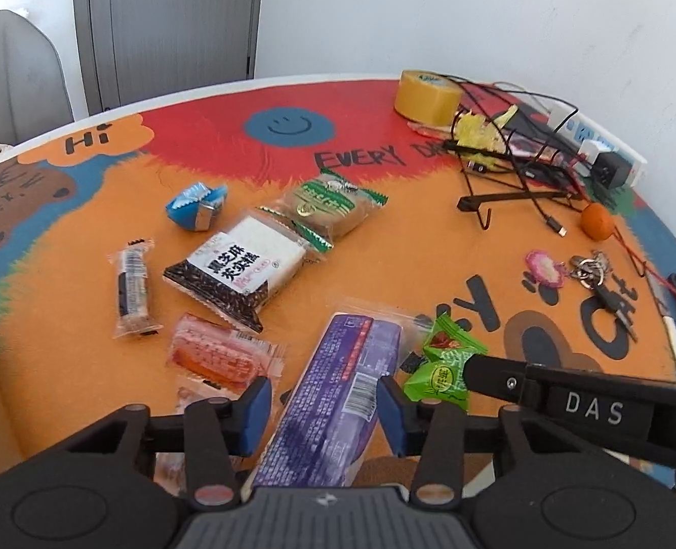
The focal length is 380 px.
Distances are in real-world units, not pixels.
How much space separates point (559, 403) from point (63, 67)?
1.918 metres

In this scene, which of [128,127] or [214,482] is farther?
[128,127]

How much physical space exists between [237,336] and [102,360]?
0.275 feet

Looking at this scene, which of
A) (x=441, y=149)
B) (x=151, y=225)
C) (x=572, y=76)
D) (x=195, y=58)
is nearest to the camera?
(x=151, y=225)

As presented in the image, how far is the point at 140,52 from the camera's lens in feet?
4.398

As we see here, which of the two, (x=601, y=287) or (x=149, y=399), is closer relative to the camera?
(x=149, y=399)

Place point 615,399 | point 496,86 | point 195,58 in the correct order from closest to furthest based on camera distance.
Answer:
1. point 615,399
2. point 496,86
3. point 195,58

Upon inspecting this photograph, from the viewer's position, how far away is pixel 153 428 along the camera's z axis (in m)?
0.083

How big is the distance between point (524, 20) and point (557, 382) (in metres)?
0.805

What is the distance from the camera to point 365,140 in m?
0.374

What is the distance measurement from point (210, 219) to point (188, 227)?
17 millimetres

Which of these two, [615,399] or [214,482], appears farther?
[615,399]

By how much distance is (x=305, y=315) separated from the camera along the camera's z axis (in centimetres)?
22.5

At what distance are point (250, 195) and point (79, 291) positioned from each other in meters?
0.149

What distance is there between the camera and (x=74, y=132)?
0.321m

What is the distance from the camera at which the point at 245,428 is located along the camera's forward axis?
0.092m

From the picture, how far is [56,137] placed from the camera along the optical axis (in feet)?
1.028

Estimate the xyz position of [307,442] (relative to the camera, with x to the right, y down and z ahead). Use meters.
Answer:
(-0.013, 0.072, 0.150)

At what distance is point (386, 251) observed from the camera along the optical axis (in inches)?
10.75

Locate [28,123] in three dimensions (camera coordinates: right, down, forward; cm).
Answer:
(-65.5, -33.7, 55.1)

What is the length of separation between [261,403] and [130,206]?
224 mm

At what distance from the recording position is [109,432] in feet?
0.249

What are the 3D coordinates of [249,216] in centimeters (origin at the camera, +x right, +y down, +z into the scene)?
(-5.8, -3.9, 24.3)
